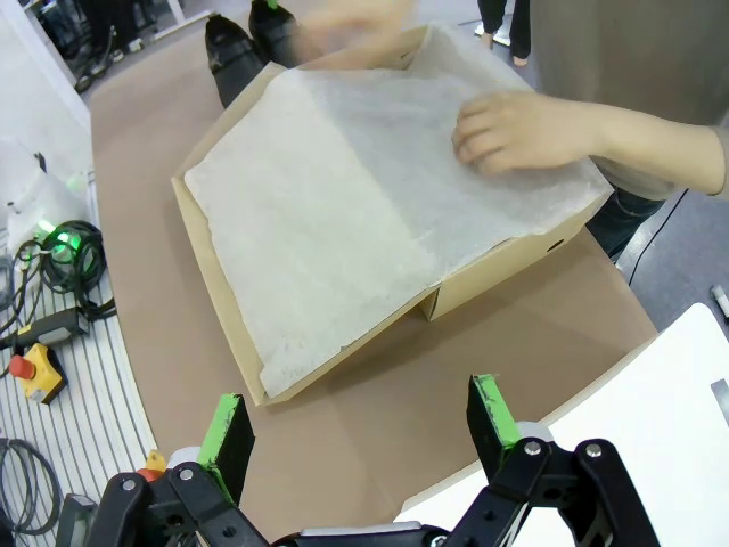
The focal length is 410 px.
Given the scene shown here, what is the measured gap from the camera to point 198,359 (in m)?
0.454

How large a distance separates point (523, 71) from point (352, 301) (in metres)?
2.124

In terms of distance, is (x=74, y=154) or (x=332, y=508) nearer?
(x=332, y=508)

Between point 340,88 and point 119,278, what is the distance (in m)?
0.389

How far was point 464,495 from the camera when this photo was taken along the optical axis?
259 millimetres

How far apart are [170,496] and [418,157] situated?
0.370 meters

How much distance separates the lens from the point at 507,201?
36.9cm

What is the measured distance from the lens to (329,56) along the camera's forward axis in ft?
1.525

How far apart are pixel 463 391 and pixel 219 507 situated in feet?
1.226

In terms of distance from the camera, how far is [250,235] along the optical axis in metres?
0.481

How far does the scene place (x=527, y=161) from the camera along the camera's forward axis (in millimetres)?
343

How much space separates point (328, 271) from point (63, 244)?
586mm

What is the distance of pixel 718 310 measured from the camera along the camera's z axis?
1262 mm

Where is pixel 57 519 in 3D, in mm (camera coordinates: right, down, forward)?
(-534, 413, 481)

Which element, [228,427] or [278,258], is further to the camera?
[278,258]

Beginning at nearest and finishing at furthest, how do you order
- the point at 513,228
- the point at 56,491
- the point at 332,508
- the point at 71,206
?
the point at 513,228 → the point at 332,508 → the point at 56,491 → the point at 71,206

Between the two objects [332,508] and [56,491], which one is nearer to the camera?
[332,508]

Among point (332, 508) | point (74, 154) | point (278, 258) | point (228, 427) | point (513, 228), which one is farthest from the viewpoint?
point (74, 154)

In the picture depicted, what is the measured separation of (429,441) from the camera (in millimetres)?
404

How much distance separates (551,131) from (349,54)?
0.283 metres

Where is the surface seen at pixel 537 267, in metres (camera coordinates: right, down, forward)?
(0.209, -0.018, 0.468)

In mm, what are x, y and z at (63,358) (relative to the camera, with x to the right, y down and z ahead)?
(-553, 141, 602)

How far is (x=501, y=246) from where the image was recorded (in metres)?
0.348
